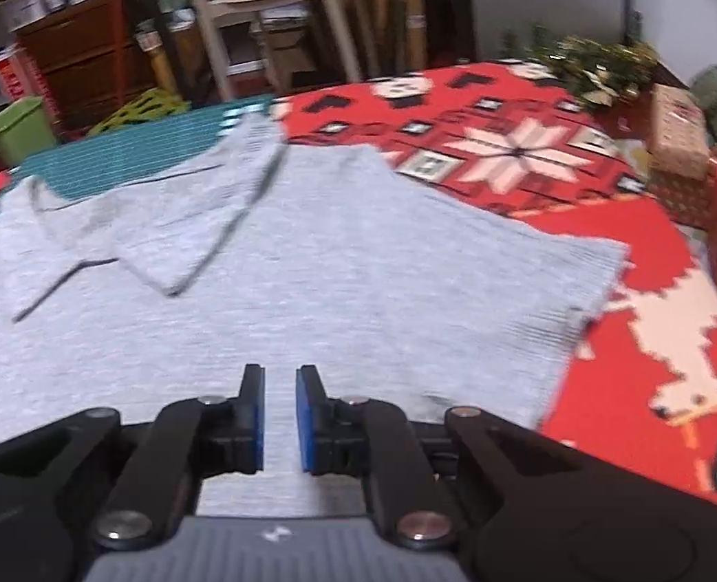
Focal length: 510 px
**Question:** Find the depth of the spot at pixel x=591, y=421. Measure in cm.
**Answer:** Depth: 20.3cm.

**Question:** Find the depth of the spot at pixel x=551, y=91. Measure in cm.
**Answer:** Depth: 39.1cm.

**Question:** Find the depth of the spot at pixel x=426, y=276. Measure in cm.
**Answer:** Depth: 26.8cm.

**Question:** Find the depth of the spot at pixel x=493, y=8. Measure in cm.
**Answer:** Depth: 129.4cm.

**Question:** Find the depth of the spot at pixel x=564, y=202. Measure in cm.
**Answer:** Depth: 29.7cm.

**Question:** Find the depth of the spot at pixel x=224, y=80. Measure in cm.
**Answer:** Depth: 121.5cm.

